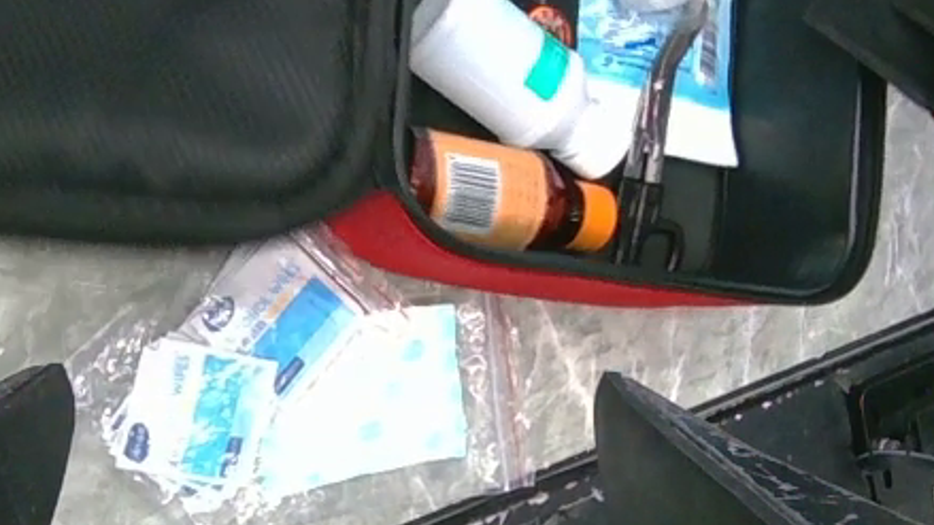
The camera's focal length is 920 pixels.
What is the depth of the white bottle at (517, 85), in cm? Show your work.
Physical size ≈ 4.2 cm
Edge pixels: (485, 126), (554, 39)
Apparent size = √((554 - 485)² + (126 - 39)²) = 111 px
Depth = focal length × physical size / apparent size = 920 × 4.2 / 111 = 34.8 cm
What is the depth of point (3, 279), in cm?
32.4
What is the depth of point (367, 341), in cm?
37.8
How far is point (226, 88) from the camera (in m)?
0.282
